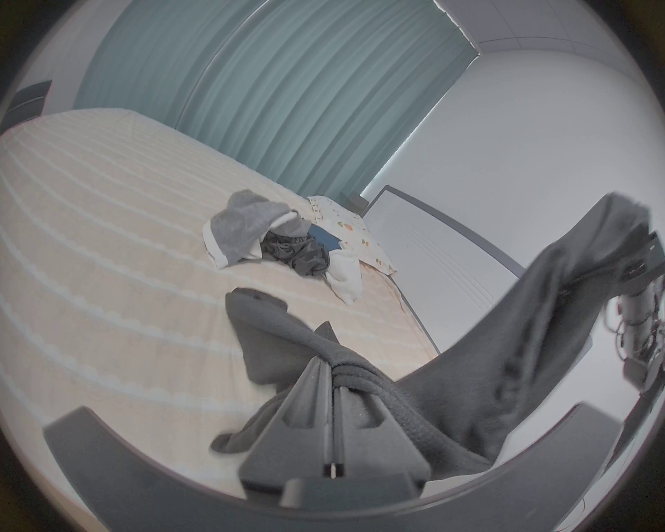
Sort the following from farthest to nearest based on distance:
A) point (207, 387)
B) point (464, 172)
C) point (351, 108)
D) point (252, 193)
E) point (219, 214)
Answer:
point (351, 108) > point (464, 172) > point (252, 193) > point (219, 214) > point (207, 387)

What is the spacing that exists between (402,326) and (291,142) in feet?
4.879

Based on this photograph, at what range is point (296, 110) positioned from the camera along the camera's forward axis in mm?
1110

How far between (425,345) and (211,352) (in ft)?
2.218

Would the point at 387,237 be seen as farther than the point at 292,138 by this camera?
No

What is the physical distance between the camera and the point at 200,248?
0.308 metres

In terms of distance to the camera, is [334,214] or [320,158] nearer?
[334,214]

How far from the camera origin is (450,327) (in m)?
0.580

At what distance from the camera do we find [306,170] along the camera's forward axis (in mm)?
1425

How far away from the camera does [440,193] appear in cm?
88.3

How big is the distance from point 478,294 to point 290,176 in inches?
60.22

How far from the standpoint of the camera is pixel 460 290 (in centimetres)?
60.5

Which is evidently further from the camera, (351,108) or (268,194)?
(351,108)

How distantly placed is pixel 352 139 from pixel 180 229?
1534 millimetres

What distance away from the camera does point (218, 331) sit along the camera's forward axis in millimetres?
223

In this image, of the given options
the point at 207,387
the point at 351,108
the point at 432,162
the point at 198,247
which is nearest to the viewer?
the point at 207,387

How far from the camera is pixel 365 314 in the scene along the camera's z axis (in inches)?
20.83

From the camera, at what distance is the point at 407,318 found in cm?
70.5

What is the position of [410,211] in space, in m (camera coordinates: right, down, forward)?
(0.467, -0.321, 0.995)

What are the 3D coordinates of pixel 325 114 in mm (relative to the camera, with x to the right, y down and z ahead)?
(-49, -1198, 1171)

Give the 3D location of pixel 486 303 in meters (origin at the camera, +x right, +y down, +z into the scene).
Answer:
(0.542, 0.135, 0.505)

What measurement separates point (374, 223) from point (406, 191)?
12.40 inches

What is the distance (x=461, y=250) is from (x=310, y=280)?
2.101 ft
